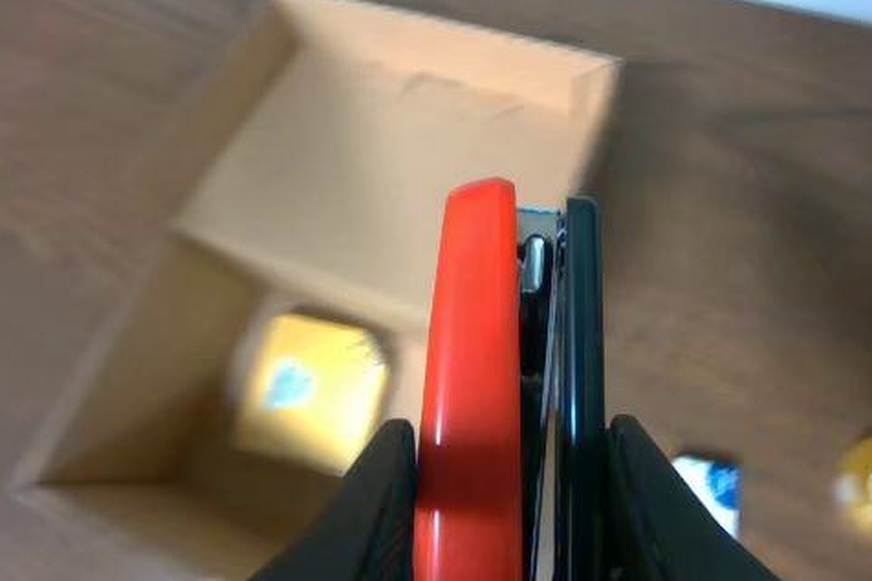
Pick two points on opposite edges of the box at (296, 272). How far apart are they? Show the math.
Real span ≈ 28.5 cm
Edges: (113, 540), (465, 26)
Span in pixels = √((465 − 113)² + (540 − 26)²) = 623 px
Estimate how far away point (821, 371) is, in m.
0.325
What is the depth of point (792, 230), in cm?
35.5
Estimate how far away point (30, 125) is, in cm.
47.5
